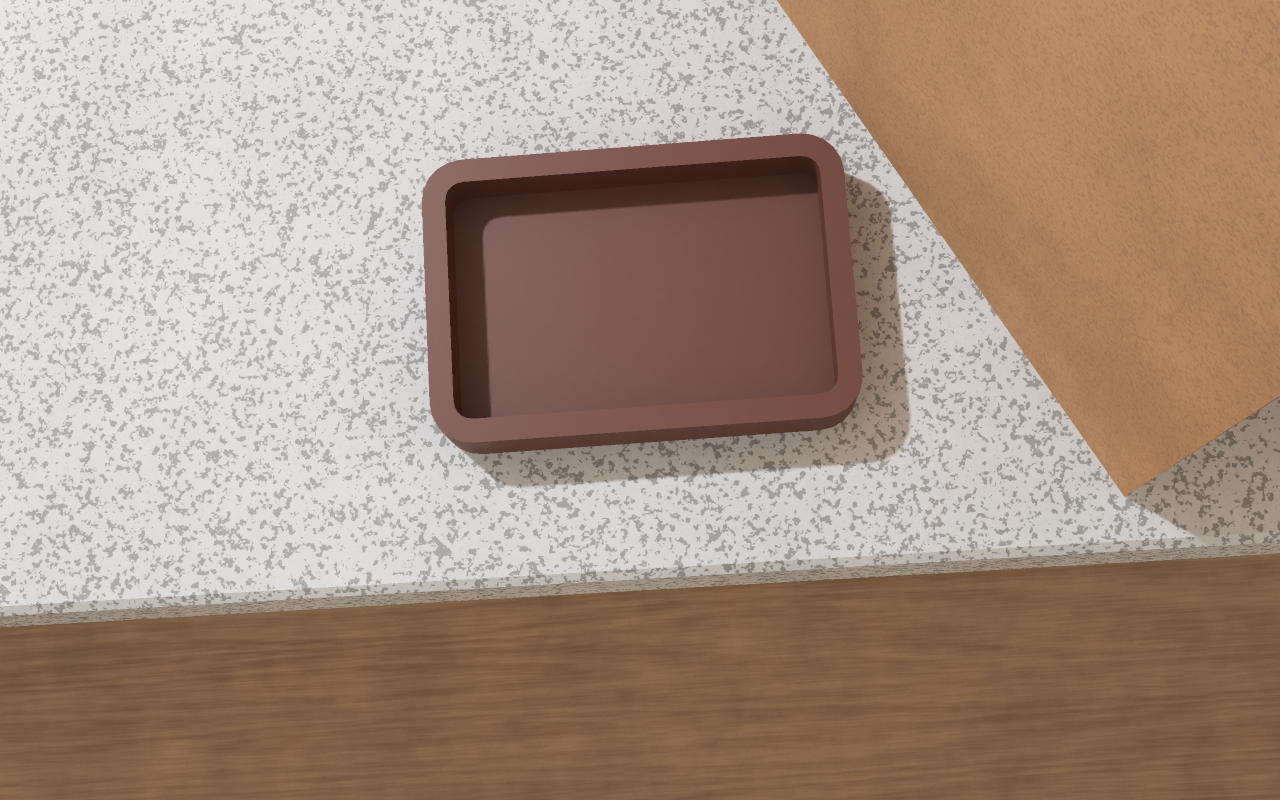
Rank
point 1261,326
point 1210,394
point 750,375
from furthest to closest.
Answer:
point 750,375 → point 1210,394 → point 1261,326

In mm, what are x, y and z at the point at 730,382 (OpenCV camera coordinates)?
(20, -4, 384)

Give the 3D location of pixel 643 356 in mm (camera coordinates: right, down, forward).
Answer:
(1, -10, 386)

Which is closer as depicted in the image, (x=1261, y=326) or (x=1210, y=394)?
(x=1261, y=326)

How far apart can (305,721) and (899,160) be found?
0.837m

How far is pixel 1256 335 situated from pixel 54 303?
0.869ft

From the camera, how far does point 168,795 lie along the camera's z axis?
1.127 metres

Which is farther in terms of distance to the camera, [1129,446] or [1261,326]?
[1129,446]

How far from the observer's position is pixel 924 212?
392mm

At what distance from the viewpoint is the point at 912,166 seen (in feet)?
1.250

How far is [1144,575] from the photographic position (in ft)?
3.687

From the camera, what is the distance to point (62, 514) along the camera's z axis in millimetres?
388

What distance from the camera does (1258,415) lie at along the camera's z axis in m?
0.379

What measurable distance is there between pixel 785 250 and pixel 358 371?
10.0 centimetres

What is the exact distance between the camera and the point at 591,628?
113.5 centimetres

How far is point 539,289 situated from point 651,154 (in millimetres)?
39

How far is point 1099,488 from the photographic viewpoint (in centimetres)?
37.8

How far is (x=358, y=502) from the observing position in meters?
0.386

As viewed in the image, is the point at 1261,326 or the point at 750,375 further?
the point at 750,375

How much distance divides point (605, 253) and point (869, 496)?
0.263ft

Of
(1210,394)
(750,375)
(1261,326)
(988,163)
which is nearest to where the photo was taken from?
(1261,326)

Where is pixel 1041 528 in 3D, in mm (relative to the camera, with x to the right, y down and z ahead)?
(87, 28, 377)

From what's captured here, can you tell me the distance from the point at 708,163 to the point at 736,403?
5.4 cm
